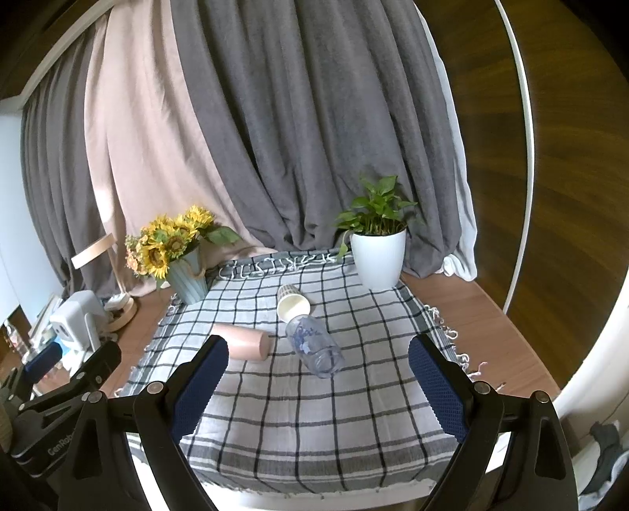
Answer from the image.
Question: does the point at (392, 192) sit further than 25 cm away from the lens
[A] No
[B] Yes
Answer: [B] Yes

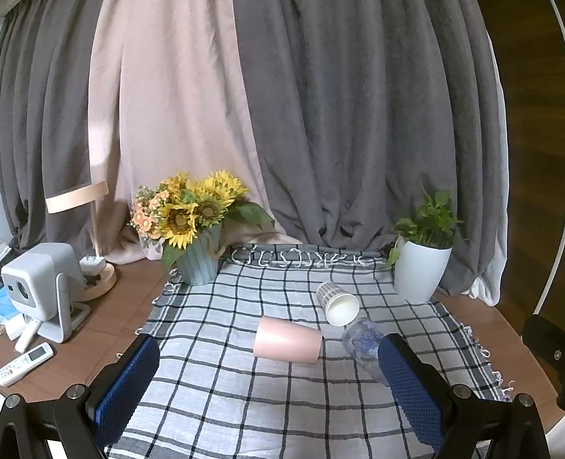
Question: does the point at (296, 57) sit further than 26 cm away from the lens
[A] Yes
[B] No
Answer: [A] Yes

